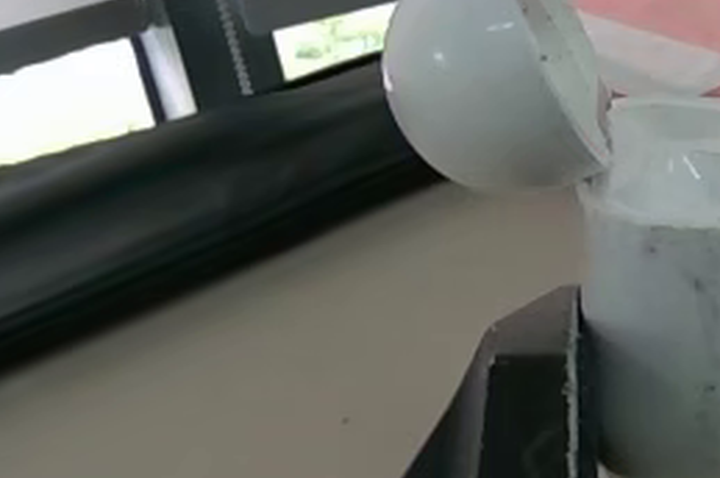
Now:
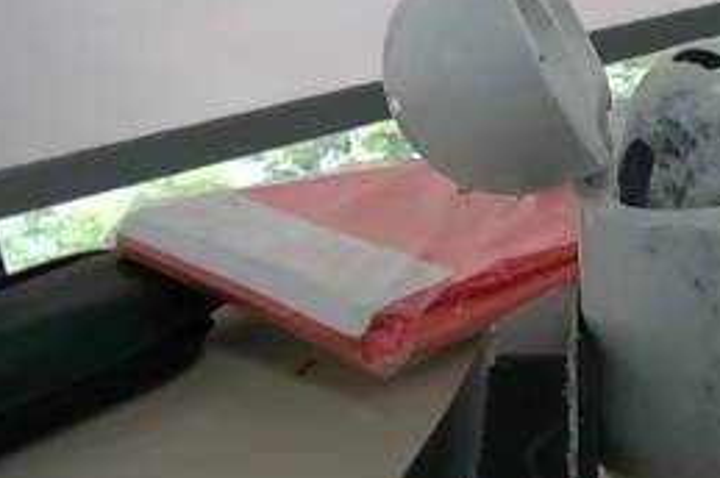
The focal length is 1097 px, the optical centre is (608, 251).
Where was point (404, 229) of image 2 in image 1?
[702, 31]
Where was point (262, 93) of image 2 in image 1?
out of view
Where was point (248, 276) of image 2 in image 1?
hidden
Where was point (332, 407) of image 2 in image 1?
hidden
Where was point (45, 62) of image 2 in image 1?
out of view
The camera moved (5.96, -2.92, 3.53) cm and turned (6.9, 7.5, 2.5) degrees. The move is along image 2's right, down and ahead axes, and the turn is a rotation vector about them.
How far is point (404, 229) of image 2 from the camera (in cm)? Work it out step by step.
Same point in image 1: (702, 31)
Lens distortion: small
Corrected for the turn = (702, 31) rotated by (-6.9, -7.5, -2.5) degrees = (551, 166)
Disparity in x = 551 - 404 = 147 px
Pixels from centre = 551 - 608 = -57 px
Depth = (focal length · move right - pixels from centre · move ahead) / disparity = (1097 · 5.96 - (-57) · 3.53) / 147 = (6538.12 - (-201.21)) / 147 = 6739.33 / 147 = 45.8 cm
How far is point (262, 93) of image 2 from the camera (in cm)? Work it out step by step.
Same point in image 1: out of view, so can't triangulate
Estimated depth ≈ 72.2 cm
